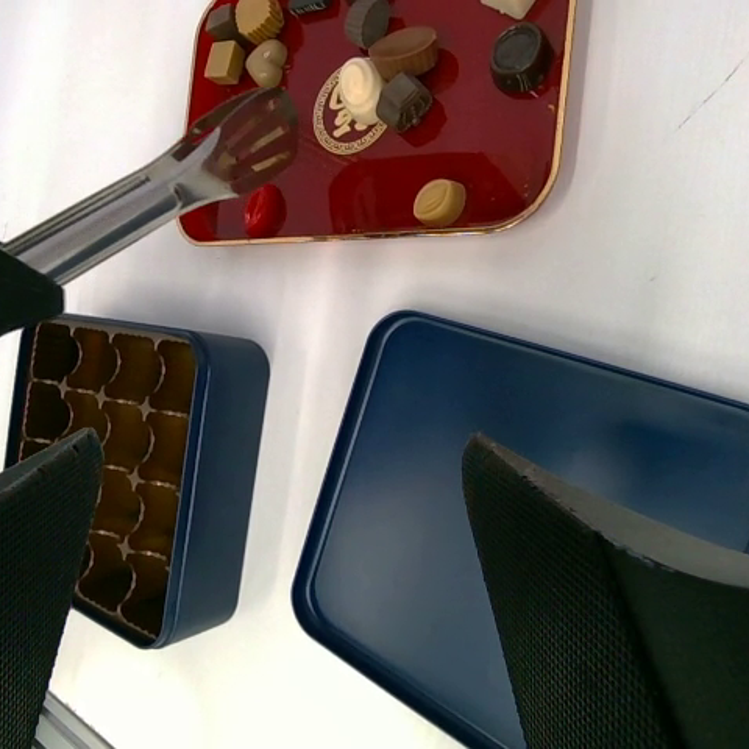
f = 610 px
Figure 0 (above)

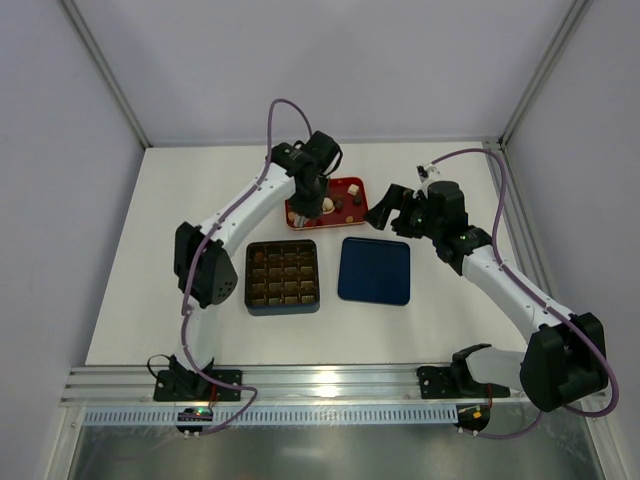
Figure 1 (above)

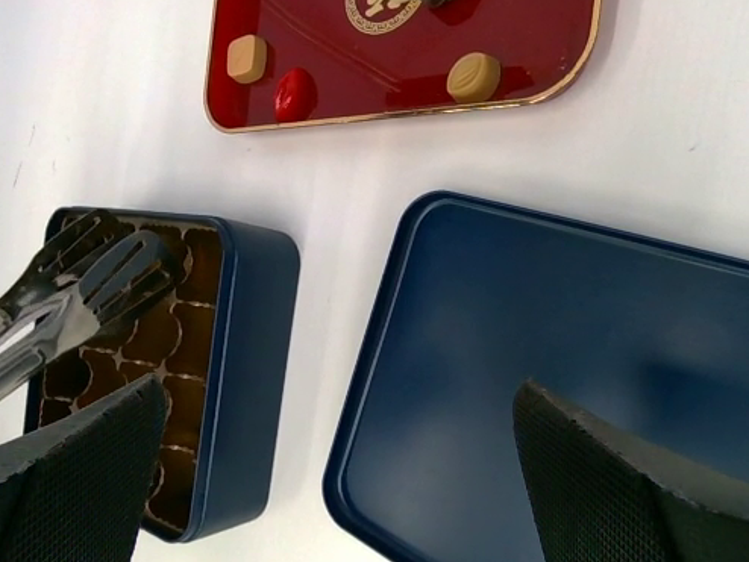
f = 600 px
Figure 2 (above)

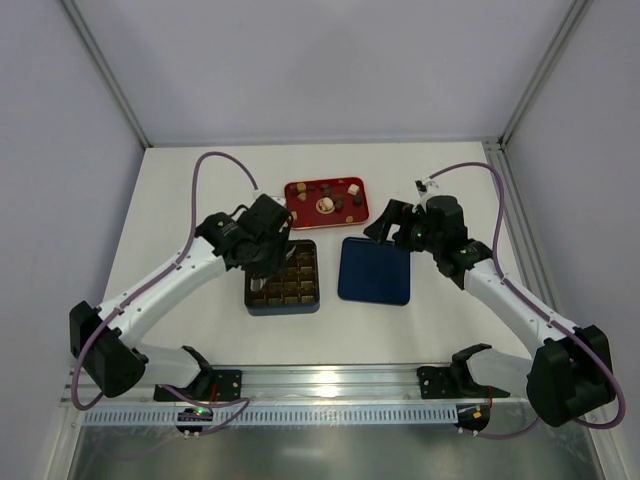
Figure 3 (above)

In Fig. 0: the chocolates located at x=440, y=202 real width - 25 mm.
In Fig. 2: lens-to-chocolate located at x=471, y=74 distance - 278 mm.
